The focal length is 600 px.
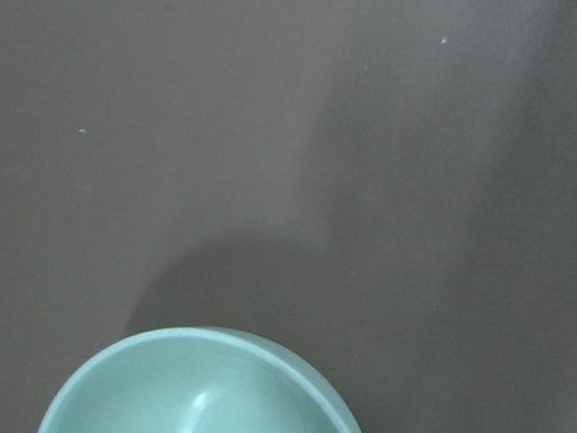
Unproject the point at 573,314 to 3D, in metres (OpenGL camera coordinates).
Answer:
(0.109, -0.038, -0.224)

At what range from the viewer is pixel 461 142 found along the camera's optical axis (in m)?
0.234

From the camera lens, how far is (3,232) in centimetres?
30.2

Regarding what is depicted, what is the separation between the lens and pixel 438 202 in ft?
0.780

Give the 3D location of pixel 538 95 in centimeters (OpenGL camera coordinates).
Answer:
(9.7, 4.7, -22.4)

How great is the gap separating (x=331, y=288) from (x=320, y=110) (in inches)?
2.97

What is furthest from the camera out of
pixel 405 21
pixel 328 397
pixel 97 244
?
pixel 97 244

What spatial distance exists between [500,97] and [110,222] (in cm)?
18.1

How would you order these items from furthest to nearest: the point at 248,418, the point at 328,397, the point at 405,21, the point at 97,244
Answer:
the point at 97,244 > the point at 248,418 > the point at 405,21 > the point at 328,397

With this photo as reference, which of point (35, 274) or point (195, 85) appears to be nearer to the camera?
point (195, 85)

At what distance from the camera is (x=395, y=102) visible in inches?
9.51

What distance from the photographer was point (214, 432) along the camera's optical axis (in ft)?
0.874

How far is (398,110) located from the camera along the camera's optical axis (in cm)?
24.1

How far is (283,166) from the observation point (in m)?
0.257

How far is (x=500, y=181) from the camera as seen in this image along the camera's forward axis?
23.0 cm

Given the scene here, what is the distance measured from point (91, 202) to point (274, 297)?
0.099m

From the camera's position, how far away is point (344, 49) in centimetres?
24.7

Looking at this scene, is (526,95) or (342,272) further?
(342,272)

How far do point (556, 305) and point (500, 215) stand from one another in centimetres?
4.1

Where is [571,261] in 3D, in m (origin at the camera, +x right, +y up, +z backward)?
(0.108, -0.017, -0.223)

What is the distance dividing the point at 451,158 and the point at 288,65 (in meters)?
0.080

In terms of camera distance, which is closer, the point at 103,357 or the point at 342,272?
the point at 103,357

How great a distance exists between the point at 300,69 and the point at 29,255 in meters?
0.159
